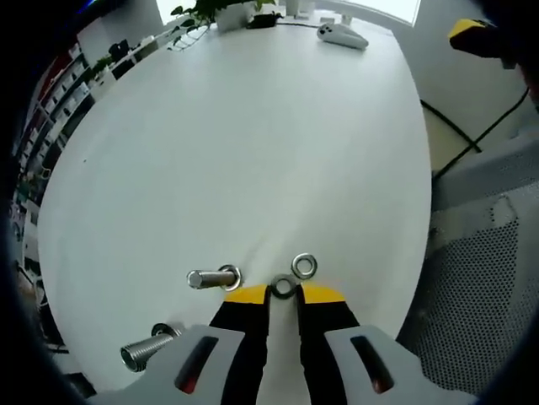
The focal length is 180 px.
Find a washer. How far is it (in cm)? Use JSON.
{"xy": [306, 256], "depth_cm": 13.3}
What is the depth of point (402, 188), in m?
0.151
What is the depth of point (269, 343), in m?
0.110
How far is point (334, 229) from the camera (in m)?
0.141
